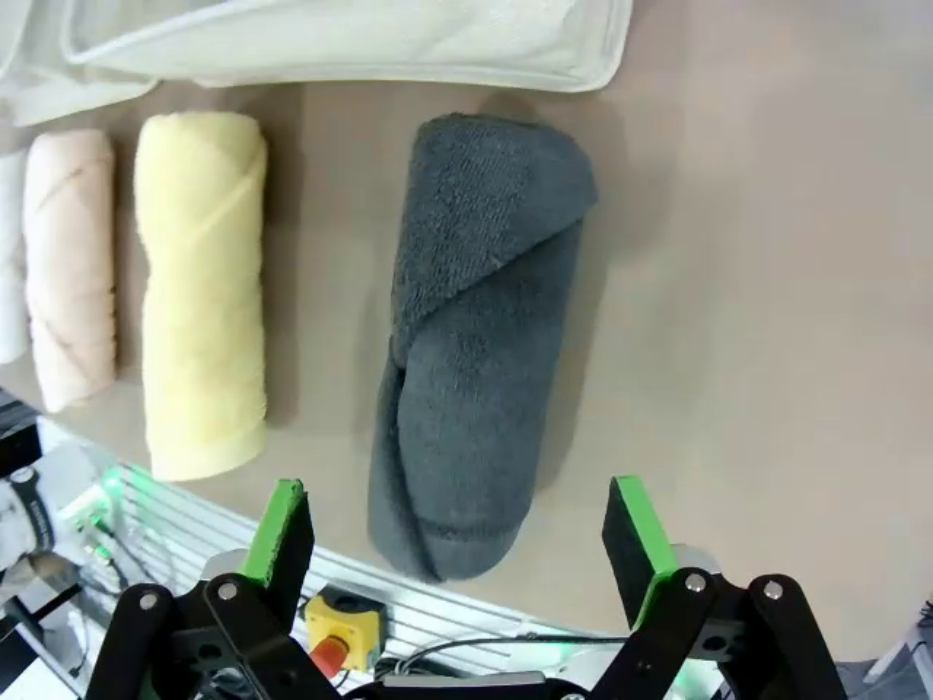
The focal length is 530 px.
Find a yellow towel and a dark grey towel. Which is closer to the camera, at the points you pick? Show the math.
Yellow towel: at (198, 159), depth ≈ 23.9 cm
Dark grey towel: at (500, 190), depth ≈ 19.0 cm
Comparison: 19.0 < 23.9
Answer: dark grey towel
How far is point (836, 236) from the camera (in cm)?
21.8
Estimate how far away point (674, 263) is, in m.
0.247
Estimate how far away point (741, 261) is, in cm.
23.7
